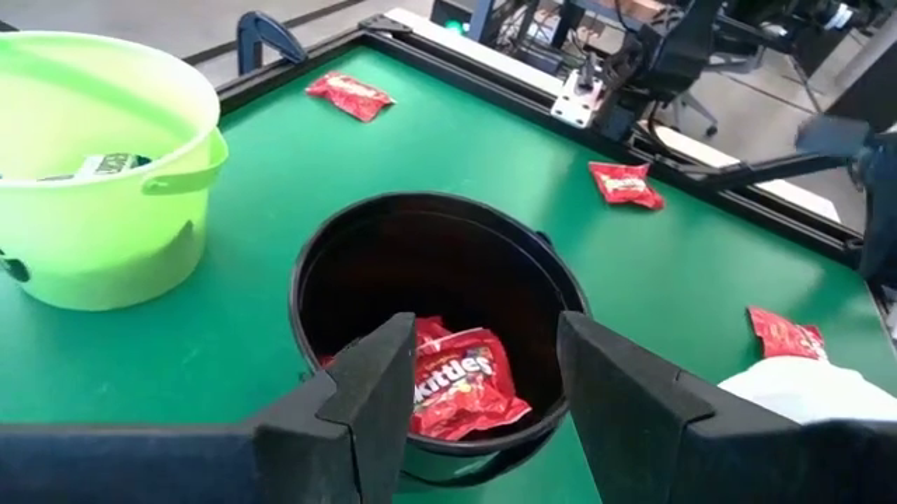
Along where the gripper points, the separation between its tips and the black bucket at (422, 252) is 6.5 in.
To be level with the green bucket at (101, 231), the gripper must still advance 4.8 in.
To line the gripper up with the black bucket at (422, 252), it needs to move 1.1 in to the left.
Relative to the gripper, the green bucket at (101, 231) is on the left.
